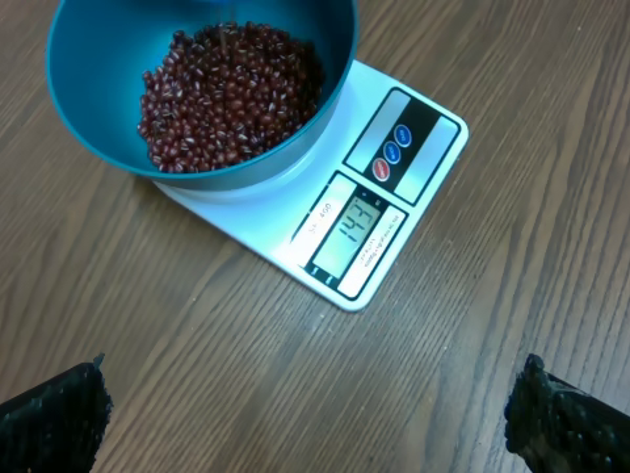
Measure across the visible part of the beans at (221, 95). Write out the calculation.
Actual span ≈ 11.9 cm
Edge pixels: (141, 112), (322, 75)
Apparent span = √((322 - 141)² + (112 - 75)²) = 185 px
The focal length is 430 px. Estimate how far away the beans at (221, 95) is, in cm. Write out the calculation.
Distance from the camera = focal length · actual span / apparent span = 430 · 11.9 / 185 = 27.7 cm
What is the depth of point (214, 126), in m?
0.254
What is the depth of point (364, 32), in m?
0.333
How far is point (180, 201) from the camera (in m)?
0.287
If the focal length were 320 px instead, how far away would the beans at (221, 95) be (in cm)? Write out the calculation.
Distance from the camera = focal length · actual span / apparent span = 320 · 11.9 / 185 = 20.6 cm
